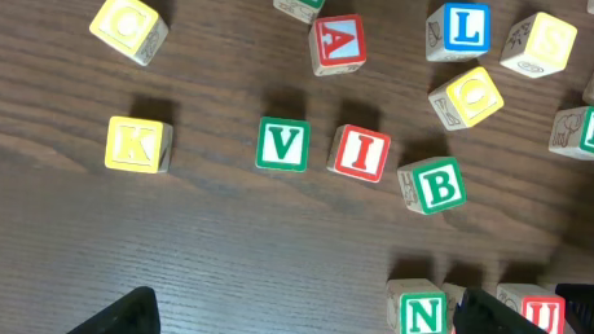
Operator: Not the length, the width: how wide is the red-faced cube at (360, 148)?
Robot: 33 mm
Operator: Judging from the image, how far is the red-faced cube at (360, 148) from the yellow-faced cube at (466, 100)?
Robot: 75 mm
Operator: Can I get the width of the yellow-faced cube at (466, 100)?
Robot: 39 mm
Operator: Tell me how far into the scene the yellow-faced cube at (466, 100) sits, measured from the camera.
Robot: 264 mm
